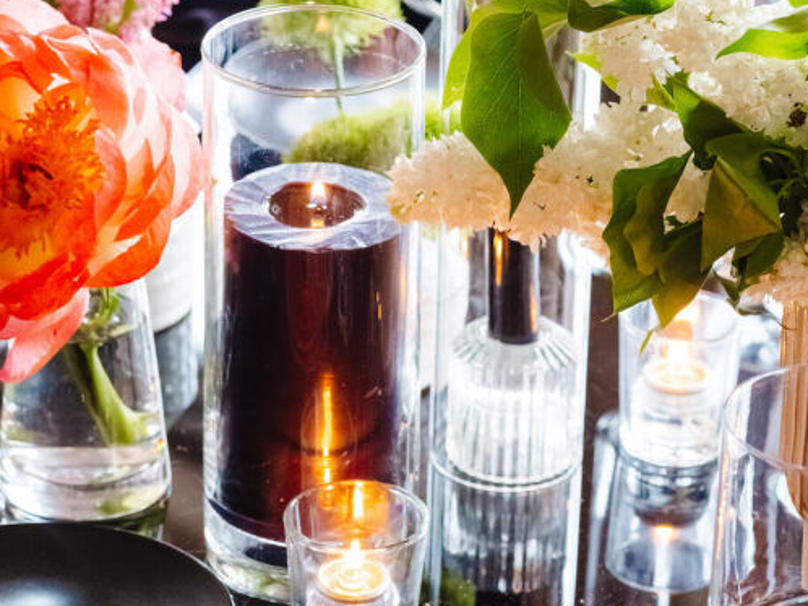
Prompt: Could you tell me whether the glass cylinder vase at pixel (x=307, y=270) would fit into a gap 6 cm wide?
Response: No

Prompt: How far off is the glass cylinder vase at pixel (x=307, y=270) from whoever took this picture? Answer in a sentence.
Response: From where the picture was taken, the glass cylinder vase at pixel (x=307, y=270) is about 1470 mm away.

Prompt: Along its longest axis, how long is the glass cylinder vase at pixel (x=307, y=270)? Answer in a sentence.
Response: Tip to tip, the glass cylinder vase at pixel (x=307, y=270) measures about 232 mm.

